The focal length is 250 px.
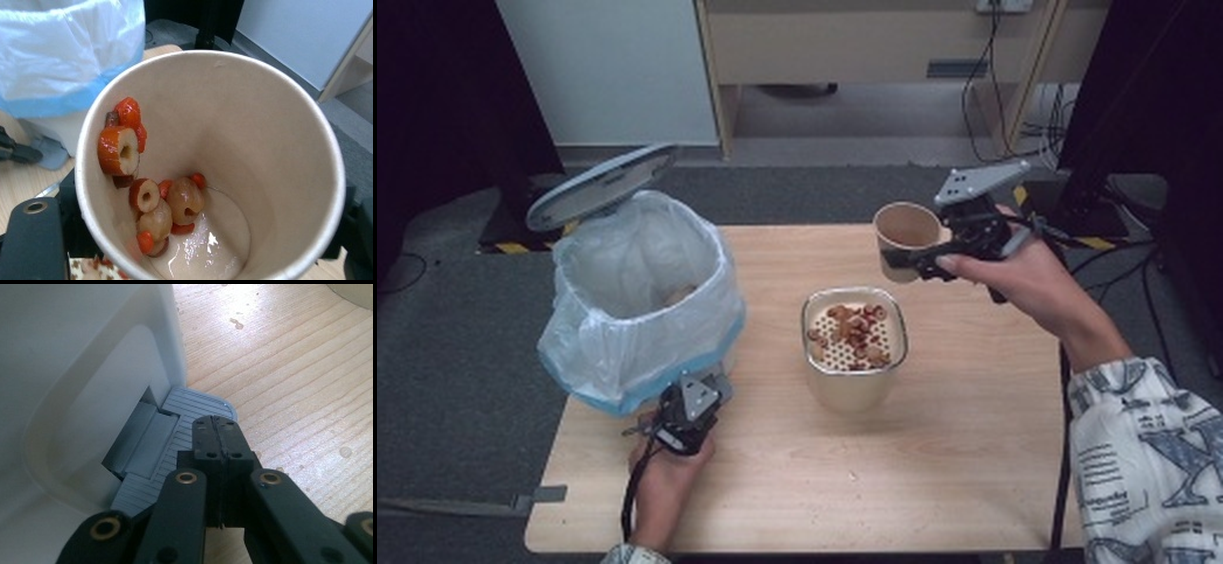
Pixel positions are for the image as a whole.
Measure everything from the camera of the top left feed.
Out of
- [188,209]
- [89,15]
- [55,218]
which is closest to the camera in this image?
[55,218]

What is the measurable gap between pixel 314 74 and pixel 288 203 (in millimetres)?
1625

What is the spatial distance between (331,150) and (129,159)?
0.063 meters

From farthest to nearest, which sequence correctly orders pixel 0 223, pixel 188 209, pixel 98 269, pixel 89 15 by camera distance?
pixel 0 223, pixel 89 15, pixel 98 269, pixel 188 209

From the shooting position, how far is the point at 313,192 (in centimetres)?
8.0

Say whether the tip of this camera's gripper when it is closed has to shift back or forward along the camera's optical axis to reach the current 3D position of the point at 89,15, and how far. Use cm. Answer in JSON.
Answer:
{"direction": "forward", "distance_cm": 13.6}

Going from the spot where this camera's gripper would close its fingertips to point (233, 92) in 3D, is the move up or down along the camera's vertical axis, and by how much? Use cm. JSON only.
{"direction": "up", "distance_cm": 2.6}

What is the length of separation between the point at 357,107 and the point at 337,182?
5.842ft

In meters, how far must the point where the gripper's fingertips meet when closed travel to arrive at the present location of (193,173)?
0.053

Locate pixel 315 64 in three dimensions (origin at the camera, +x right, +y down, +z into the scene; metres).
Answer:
(0.731, -0.428, 1.476)

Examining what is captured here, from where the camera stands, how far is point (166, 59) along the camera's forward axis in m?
0.092

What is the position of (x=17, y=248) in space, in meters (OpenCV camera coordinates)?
(-0.035, 0.023, 0.051)

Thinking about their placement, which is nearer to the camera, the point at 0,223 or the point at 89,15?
the point at 89,15

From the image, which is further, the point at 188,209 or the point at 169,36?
the point at 169,36

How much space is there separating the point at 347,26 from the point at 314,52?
8.36 inches

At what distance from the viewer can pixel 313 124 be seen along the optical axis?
0.082 m

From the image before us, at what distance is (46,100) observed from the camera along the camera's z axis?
27.5cm

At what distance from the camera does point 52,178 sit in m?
0.384

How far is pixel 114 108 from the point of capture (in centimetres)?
8.5

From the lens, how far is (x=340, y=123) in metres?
1.452

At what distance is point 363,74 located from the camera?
157.6 cm

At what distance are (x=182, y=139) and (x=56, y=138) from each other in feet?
1.030

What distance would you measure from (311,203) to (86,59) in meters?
0.268

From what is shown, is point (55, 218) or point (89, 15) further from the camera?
point (89, 15)

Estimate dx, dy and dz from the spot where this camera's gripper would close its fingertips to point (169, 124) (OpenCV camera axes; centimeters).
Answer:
(-1.1, -1.4, 1.0)

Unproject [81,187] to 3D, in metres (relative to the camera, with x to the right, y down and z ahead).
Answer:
(-0.027, 0.012, 0.064)

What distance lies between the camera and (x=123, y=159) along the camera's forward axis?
8.4cm
